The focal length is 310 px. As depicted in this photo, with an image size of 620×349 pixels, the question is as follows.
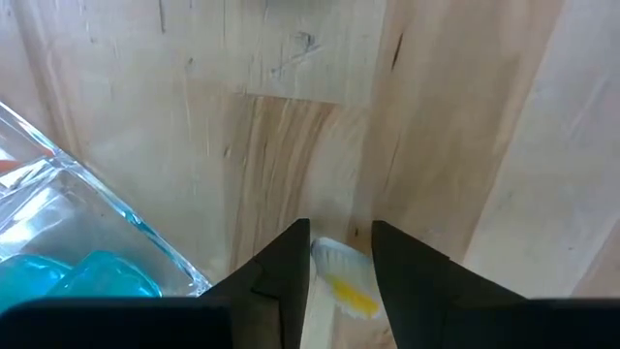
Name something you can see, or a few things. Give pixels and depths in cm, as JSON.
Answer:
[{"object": "toothbrush", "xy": [341, 283], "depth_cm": 11.8}]

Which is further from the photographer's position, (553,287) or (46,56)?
(553,287)

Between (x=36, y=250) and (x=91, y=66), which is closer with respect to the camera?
(x=91, y=66)

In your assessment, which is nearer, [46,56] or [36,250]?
[46,56]

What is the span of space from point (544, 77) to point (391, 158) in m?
0.04

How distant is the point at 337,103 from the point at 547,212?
0.08 metres

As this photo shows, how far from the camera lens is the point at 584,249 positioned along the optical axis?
0.11m

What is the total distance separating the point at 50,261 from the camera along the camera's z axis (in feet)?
0.37

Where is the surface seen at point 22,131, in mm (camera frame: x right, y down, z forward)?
(-91, -14, 98)

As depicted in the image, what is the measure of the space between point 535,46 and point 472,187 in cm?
4.2

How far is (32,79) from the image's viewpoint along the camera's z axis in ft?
0.30

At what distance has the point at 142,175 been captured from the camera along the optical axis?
0.10 meters

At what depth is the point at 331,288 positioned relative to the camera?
0.12 metres

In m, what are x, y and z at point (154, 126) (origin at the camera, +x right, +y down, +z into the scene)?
(-0.048, -0.015, 0.095)

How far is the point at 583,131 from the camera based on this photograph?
0.291 feet

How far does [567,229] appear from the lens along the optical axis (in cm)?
10.3

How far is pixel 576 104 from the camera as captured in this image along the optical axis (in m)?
0.09

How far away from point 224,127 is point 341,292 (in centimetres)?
7.5
